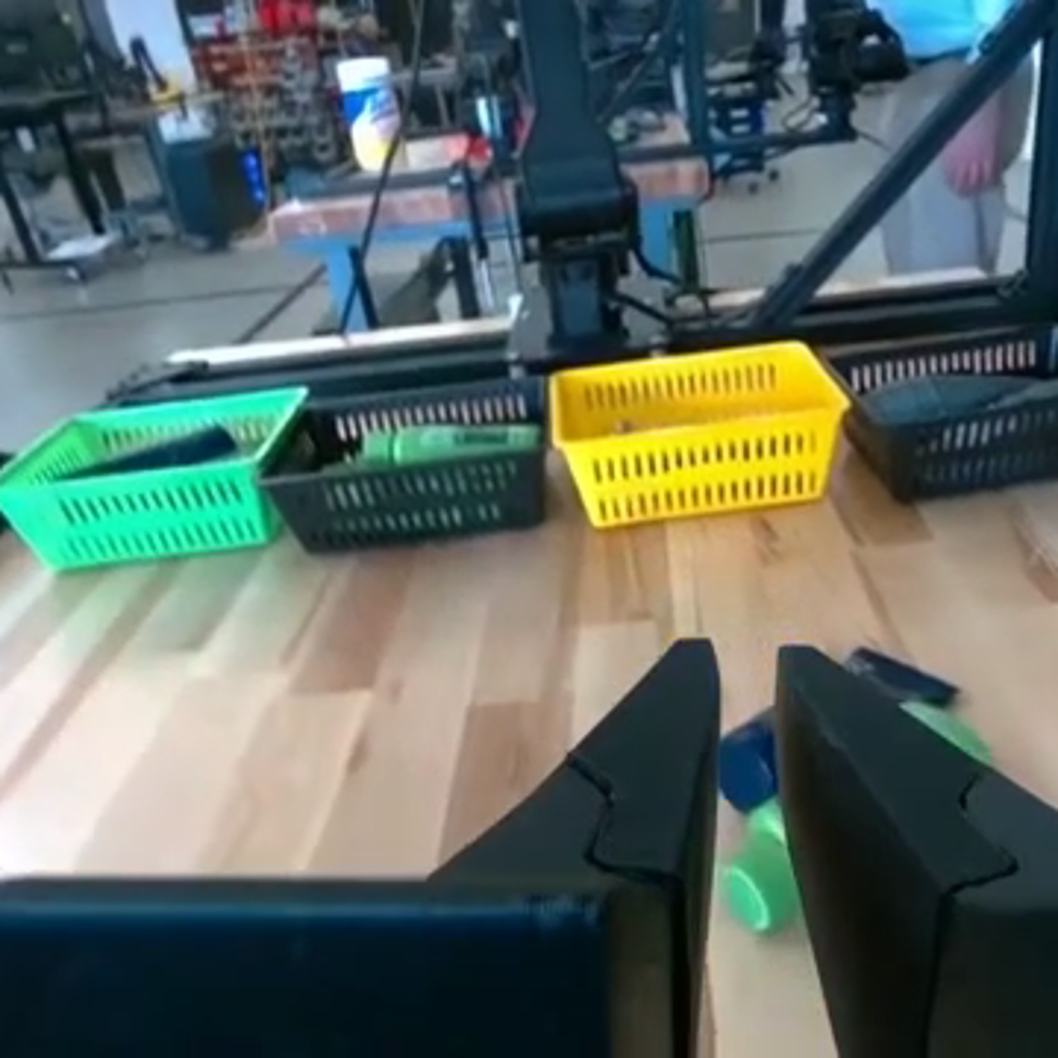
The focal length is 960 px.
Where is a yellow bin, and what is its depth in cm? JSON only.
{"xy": [697, 436], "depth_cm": 48.5}
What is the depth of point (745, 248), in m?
3.68
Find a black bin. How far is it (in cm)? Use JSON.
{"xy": [1050, 439], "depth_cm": 49.9}
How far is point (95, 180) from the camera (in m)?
4.84
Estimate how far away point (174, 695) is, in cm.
41.9
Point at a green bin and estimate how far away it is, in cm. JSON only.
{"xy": [174, 512], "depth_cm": 51.5}
